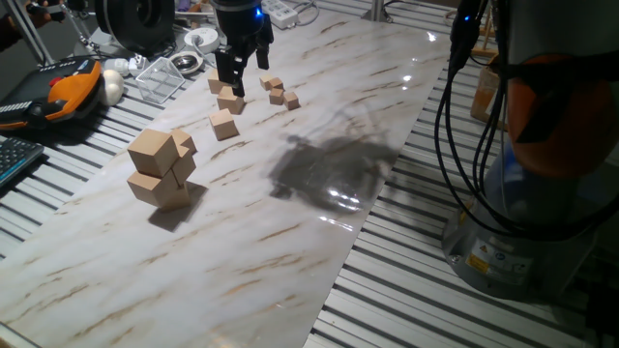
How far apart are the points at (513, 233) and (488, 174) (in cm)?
9.6
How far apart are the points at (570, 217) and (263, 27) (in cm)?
59.3
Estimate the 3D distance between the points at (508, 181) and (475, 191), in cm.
5.8
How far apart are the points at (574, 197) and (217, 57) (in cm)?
59.0
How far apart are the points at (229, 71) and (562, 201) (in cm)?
55.2
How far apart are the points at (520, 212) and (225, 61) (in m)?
0.516
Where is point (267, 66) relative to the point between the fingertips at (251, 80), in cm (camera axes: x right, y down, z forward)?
2.8, -3.1, 1.6
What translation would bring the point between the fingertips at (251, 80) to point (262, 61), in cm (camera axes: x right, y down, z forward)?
1.9, -4.0, 1.3
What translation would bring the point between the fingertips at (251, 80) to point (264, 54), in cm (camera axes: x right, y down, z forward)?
2.4, -4.9, -0.2
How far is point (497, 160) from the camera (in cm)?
69.3
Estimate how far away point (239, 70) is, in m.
0.767
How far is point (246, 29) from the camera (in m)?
0.722
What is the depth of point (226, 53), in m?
0.724
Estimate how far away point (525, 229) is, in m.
0.659
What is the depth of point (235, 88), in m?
0.788
